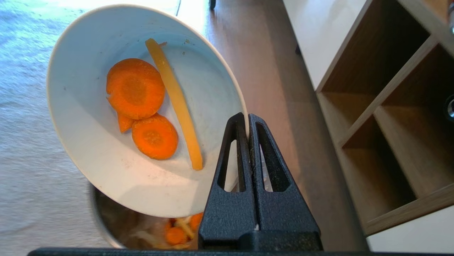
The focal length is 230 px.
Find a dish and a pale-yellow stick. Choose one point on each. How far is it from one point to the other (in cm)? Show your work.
Dish: at (106, 170), depth ≈ 16.2 cm
Pale-yellow stick: at (175, 103), depth ≈ 16.4 cm
Gap in the image plane ≈ 6.9 cm
Depth gap = 16.4 − 16.2 = 0.2 cm
Total distance = √(gap in the image plane² + depth gap²) = √(6.9² + 0.2²) = 6.9 cm
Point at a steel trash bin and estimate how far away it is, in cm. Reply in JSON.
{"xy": [103, 228], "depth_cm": 23.4}
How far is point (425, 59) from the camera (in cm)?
32.8
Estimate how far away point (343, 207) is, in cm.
57.0
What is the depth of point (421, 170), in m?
0.334
